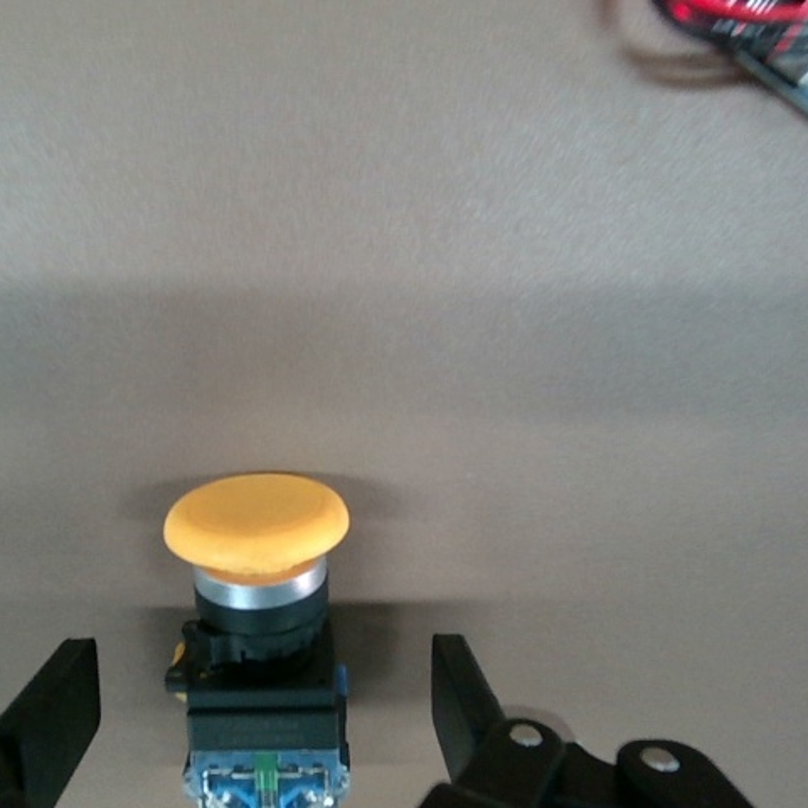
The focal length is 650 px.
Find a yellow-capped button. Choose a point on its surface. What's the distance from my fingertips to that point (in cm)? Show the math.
Where the fingertips would meet: at (267, 657), depth ≈ 16.4 cm
Yellow-capped button: at (248, 526), depth ≈ 13.7 cm
Ahead = object depth − fingertip depth = 13.7 − 16.4 = -2.7 cm
Right of the fingertips ≈ -0.2 cm
Down from the fingertips ≈ -3.8 cm
Total distance = √(ahead² + right² + down²) = √((-2.7)² + (-0.2)² + (-3.8)²) = 4.7 cm
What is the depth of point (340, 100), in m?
0.14
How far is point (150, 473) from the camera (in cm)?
15.6
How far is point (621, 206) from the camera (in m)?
0.14
